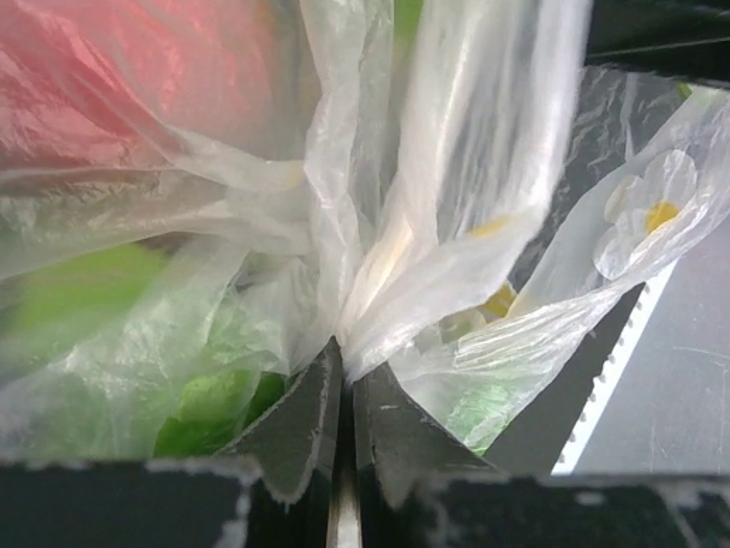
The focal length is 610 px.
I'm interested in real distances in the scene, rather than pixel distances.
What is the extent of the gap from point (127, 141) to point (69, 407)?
0.247 feet

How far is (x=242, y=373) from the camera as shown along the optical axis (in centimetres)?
17.2

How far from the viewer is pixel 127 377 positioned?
168 millimetres

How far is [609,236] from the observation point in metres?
0.275

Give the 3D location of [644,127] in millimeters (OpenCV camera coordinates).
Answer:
(134, -70, 295)

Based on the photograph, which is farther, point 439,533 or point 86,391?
point 86,391

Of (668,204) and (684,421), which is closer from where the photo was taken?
(668,204)

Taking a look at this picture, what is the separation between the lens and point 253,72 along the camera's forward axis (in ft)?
0.653

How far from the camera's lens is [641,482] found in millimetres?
33

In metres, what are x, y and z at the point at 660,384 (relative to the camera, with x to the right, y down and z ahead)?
(0.149, 0.056, 0.309)

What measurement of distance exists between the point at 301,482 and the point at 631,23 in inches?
4.74

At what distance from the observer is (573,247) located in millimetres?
265

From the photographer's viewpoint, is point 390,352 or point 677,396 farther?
point 677,396

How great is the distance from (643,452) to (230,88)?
0.255m

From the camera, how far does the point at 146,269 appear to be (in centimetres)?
17.4

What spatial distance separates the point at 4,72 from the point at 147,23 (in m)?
0.043

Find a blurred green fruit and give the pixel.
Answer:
[74, 295]

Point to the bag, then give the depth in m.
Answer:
(455, 147), 0.132 m

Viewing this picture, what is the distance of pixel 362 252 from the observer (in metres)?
0.143
